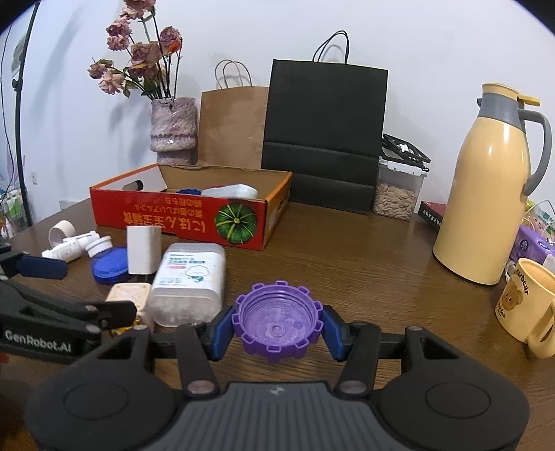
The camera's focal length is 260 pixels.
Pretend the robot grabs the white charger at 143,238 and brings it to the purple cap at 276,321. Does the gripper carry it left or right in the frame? right
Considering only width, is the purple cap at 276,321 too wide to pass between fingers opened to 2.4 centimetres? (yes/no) Yes.
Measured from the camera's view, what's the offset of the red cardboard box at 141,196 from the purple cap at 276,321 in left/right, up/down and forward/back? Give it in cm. 20.3 to the left, 12.1 up and 19.8 forward
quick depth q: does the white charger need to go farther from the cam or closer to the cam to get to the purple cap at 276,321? closer
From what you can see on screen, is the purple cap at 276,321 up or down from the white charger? down
